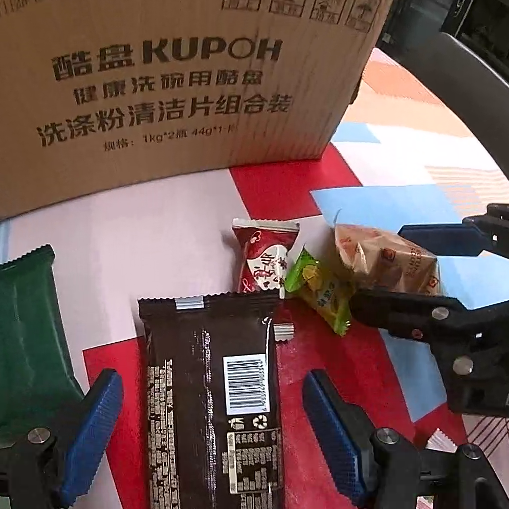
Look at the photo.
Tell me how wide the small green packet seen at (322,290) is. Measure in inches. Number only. 0.8
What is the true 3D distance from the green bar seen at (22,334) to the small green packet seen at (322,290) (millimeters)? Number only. 147
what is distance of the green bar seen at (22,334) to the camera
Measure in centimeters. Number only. 13.0
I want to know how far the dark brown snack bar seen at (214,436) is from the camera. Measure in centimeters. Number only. 11.2
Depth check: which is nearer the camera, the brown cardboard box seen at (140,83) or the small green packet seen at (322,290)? brown cardboard box
